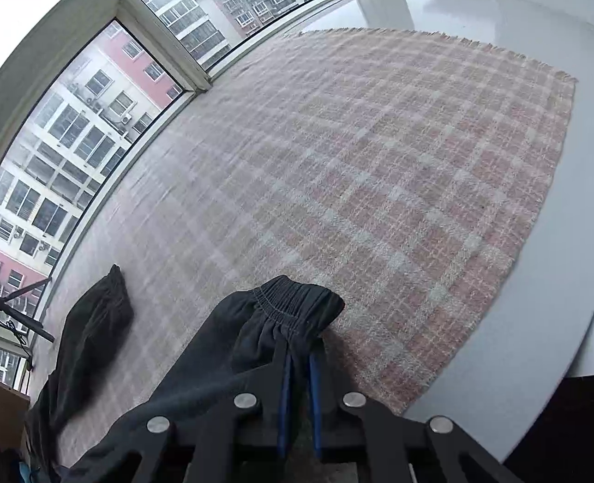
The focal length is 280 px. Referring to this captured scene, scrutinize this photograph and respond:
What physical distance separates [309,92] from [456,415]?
1.635ft

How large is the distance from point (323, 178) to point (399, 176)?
9.1 cm

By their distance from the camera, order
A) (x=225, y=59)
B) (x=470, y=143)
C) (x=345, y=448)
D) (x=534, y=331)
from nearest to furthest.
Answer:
(x=345, y=448) → (x=534, y=331) → (x=470, y=143) → (x=225, y=59)

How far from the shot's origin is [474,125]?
279mm

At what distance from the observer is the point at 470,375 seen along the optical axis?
177 mm

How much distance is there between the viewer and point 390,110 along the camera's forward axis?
34.7 cm

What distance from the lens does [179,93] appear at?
676 millimetres

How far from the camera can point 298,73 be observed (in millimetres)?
497

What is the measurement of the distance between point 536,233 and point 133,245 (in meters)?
0.574

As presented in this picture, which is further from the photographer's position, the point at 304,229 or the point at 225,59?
the point at 225,59

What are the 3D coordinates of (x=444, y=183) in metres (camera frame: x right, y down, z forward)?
(0.154, -0.064, 0.265)

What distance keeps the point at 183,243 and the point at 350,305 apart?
0.848 feet

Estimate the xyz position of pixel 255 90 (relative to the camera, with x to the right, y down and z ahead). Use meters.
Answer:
(-0.085, -0.317, 0.529)

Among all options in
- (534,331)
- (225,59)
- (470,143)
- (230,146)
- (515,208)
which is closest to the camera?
(534,331)

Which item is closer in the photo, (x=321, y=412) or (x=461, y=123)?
(x=321, y=412)

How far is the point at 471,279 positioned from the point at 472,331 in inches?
1.82

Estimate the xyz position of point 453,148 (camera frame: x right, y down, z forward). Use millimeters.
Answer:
(178, -111, 278)

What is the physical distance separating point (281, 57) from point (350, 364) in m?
0.663

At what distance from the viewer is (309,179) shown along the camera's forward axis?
34.5cm

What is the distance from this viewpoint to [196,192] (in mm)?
432

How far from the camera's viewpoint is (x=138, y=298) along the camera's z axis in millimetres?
374

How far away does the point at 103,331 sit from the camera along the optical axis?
33.2cm

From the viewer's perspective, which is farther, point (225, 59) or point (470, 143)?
point (225, 59)
